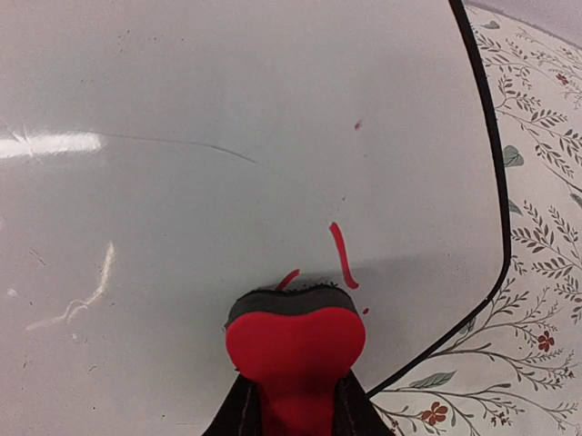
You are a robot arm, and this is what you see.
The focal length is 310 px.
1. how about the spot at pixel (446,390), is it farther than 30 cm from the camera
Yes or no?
No.
